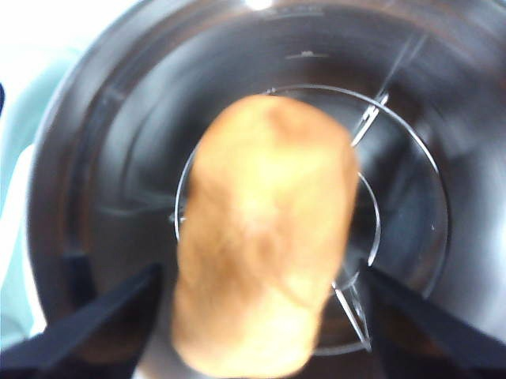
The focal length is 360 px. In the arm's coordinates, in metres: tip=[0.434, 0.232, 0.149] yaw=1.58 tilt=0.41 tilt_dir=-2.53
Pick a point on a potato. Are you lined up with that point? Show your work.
Potato: pixel (264, 234)
Where the gripper would land: (262, 273)
Gap right in the image ~ 0.006 m
Gap up in the image ~ 0.018 m
Image right, in the arm's axes = (cos(yaw), sin(yaw)) = (cos(1.58), sin(1.58)) = (-0.009, 1.000)
Image up, in the arm's axes = (-sin(yaw), cos(yaw)) = (-1.000, -0.009)
Move = gap right * image right + gap up * image up = 0.006 * (-0.009, 1.000) + 0.018 * (-1.000, -0.009) = (-0.018, 0.006) m
New position = tip + move = (0.434, 0.232) + (-0.018, 0.006) = (0.416, 0.238) m
Distance to move = sqrt((-0.018)**2 + 0.006**2) = 0.019 m
Lined up (within 0.02 m)? 0.019 < 0.02, so yes
